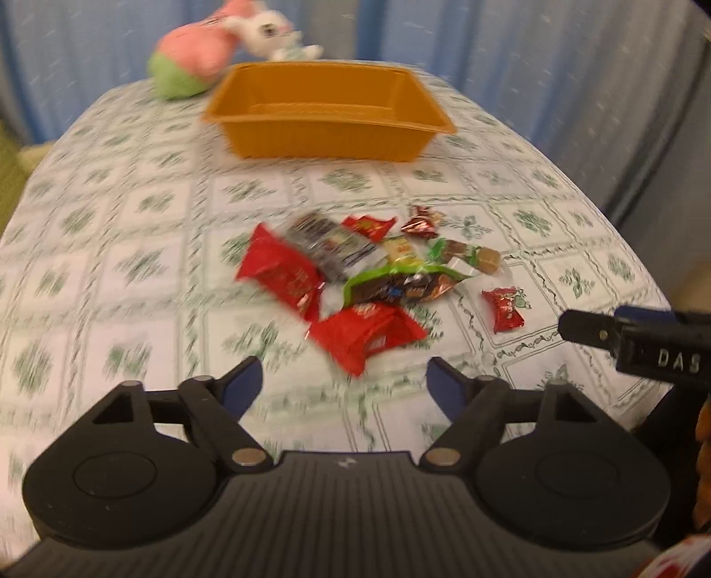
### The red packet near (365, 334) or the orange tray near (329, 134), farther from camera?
the orange tray

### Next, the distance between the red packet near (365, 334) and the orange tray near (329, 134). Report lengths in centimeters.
22.4 cm

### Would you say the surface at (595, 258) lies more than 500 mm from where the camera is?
no

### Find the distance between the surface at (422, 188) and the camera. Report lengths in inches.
13.4 in

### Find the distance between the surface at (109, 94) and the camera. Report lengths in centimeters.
51.5 cm

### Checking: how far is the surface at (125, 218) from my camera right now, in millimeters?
273 mm

